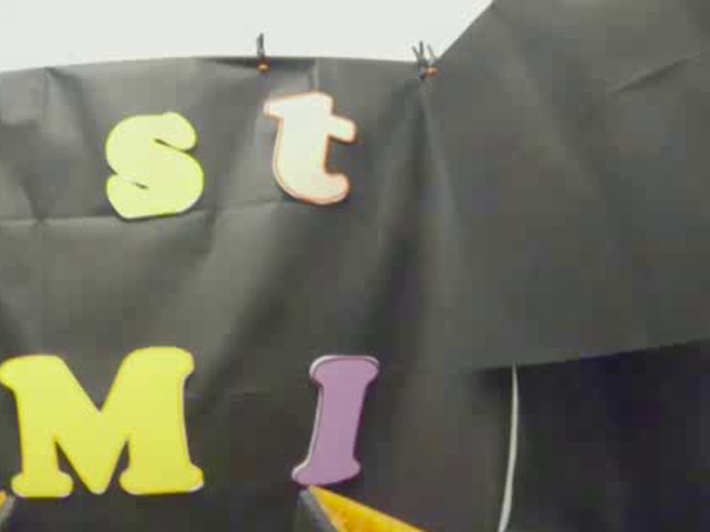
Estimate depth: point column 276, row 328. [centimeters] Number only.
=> 100.7
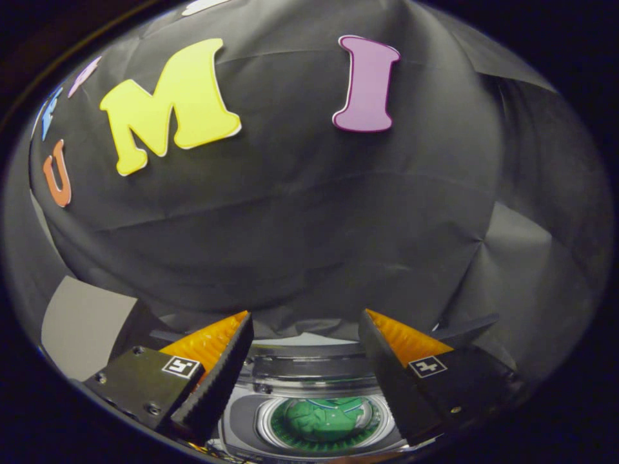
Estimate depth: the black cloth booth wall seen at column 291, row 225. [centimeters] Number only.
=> 51.5
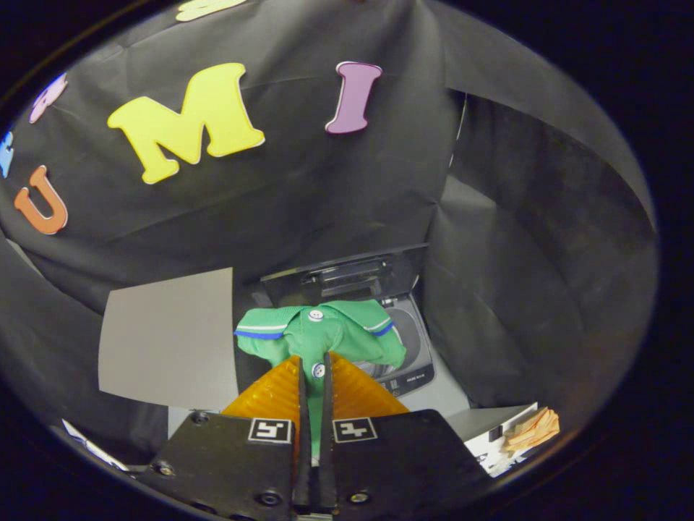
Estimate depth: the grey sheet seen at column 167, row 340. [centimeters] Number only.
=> 28.8
